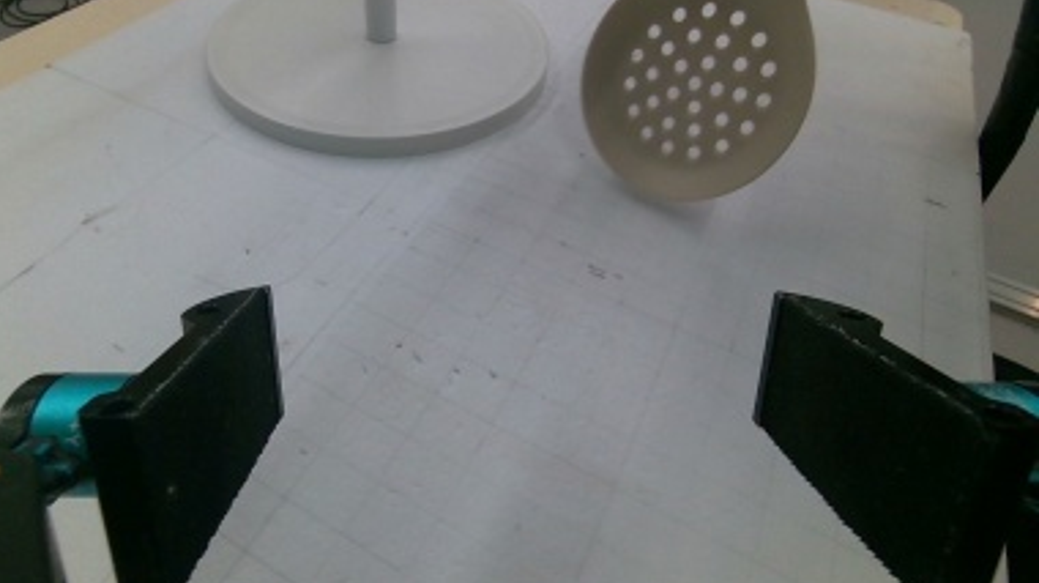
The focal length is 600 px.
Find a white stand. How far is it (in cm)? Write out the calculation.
Location: (351, 91)
Opposite edges: (209, 58), (545, 58)
Apparent size = 545 − 209 = 336 px
Physical size ≈ 20.0 cm
Depth = focal length × physical size ÷ apparent size = 600 × 20.0 ÷ 336 = 35.7 cm
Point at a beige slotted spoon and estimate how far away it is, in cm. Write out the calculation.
Location: (698, 61)
Opposite edges: (583, 80), (813, 80)
Apparent size = 813 − 583 = 230 px
Physical size ≈ 9.8 cm
Depth = focal length × physical size ÷ apparent size = 600 × 9.8 ÷ 230 = 25.6 cm
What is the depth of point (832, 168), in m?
0.328
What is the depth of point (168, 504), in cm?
6.8
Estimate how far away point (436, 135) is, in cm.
31.2
